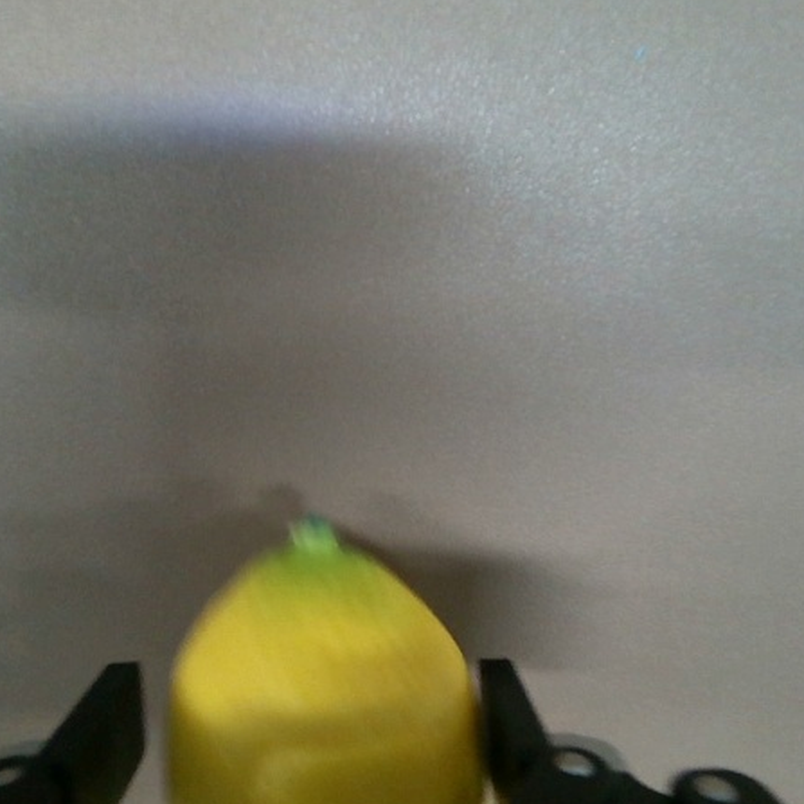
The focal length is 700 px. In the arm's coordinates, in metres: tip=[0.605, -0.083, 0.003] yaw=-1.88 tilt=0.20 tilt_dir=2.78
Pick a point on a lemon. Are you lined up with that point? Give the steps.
Lemon: at (317, 704)
Going straight down, the gripper lands at: (311, 680)
Gap right in the picture ≈ 0.004 m
Gap up in the picture ≈ 0.026 m (measured in the arm's xy plane; from this camera angle, the point appears below the landing spot)
Picture right, in the arm's axes = (cos(yaw), sin(yaw)) = (cos(-1.88), sin(-1.88)) = (-0.304, -0.953)
Picture up, in the arm's axes = (-sin(yaw), cos(yaw)) = (0.953, -0.304)
Move = gap right × picture right + gap up × picture up = 0.004 × (-0.304, -0.953) + 0.026 × (0.953, -0.304) = (0.024, -0.012) m
New position = tip + move = (0.605, -0.083) + (0.024, -0.012) = (0.629, -0.095) m
Distance to move = √(0.024² + (-0.012)²) = 0.027 m
Lined up (within 0.02 m)? 0.027 ≥ 0.02, so no
